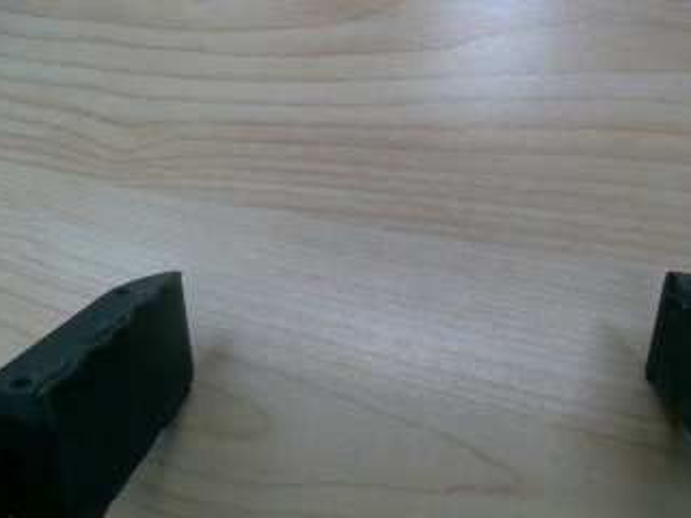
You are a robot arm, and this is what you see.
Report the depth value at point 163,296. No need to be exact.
3 in
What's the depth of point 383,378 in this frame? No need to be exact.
4 in
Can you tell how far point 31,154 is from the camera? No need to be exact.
5 in
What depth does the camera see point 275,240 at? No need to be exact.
4 in
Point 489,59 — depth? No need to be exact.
5 in
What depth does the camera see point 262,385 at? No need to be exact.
4 in
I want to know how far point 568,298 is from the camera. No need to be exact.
4 in
